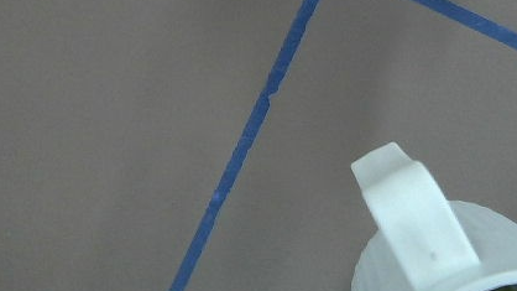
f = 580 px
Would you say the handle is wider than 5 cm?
no
